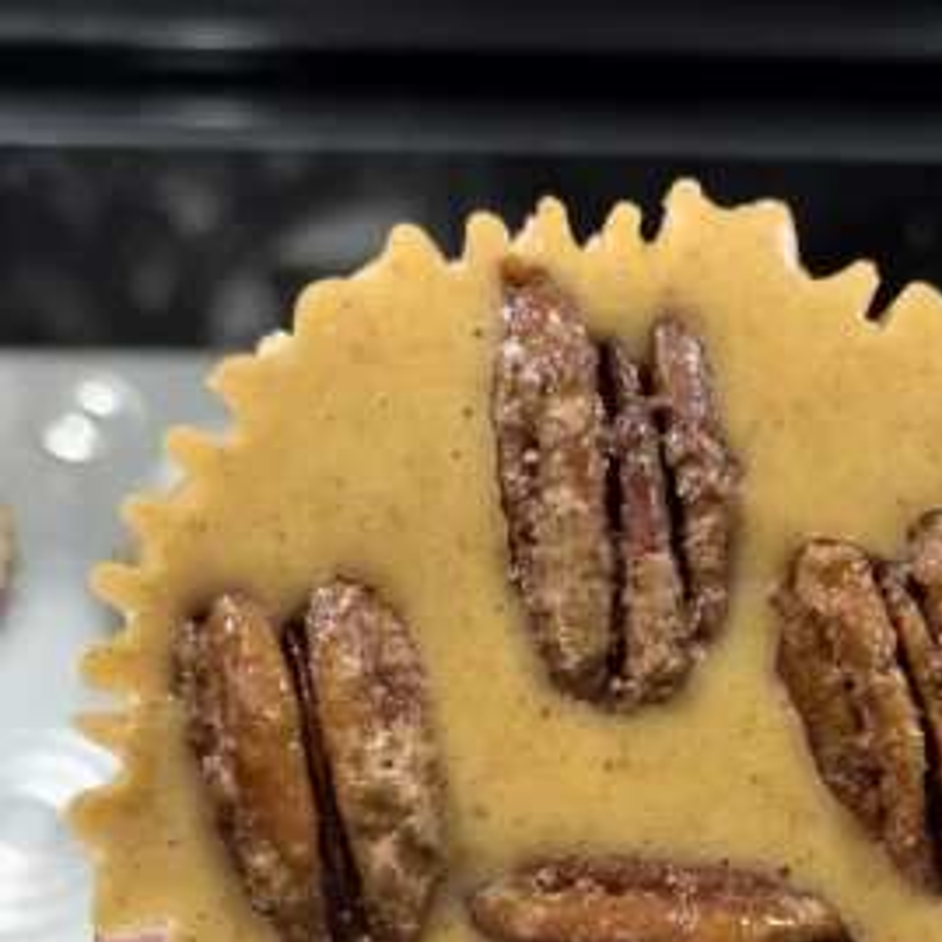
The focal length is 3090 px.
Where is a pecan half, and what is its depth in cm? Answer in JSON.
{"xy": [611, 499], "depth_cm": 22.5}
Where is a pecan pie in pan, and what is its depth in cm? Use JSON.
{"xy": [621, 730], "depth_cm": 22.4}
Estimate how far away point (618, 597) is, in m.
0.22
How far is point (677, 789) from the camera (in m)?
0.22
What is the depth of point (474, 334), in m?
0.23
